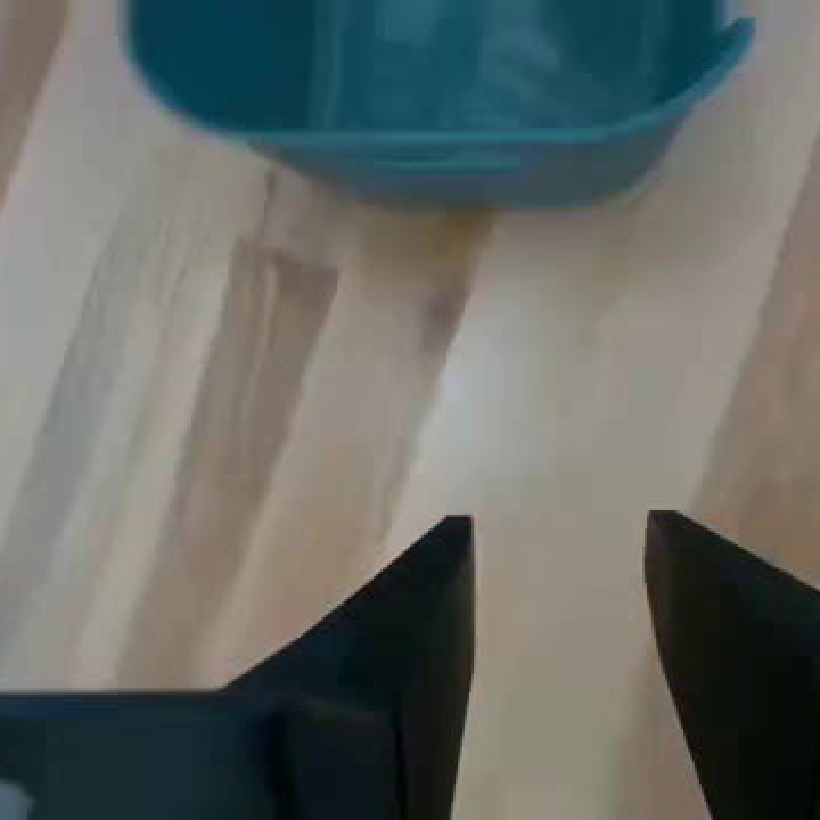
Query: If I want the fingers aimed exactly at the teal basket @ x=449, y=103, how do I shift them without going forward, in inches? Roughly is fine. Answer in a sentence.
Result: The offset is 1 inch left and 3 inches up.
Query: Estimate how much forward motion is left before the fingertips draw level with the teal basket. Measure in inches. Roughly is fine. Tell me briefly.
Result: 6 inches ahead.
